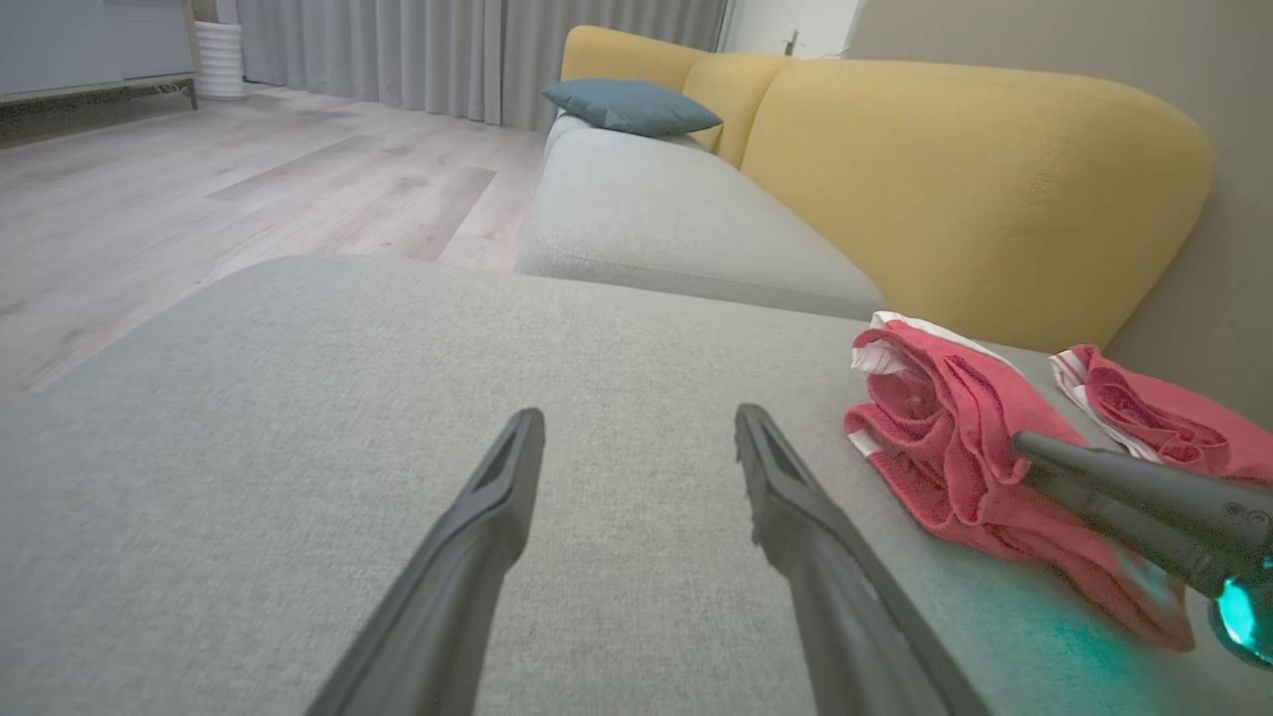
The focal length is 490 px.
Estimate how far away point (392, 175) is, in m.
1.891
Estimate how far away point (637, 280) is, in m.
0.644
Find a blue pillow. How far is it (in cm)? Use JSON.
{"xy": [625, 105], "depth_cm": 155.4}
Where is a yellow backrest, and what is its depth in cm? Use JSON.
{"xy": [1000, 185], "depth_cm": 61.7}
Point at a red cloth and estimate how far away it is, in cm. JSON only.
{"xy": [952, 406], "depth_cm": 24.1}
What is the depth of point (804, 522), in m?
0.074
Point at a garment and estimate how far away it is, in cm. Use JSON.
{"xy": [1174, 426], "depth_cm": 34.9}
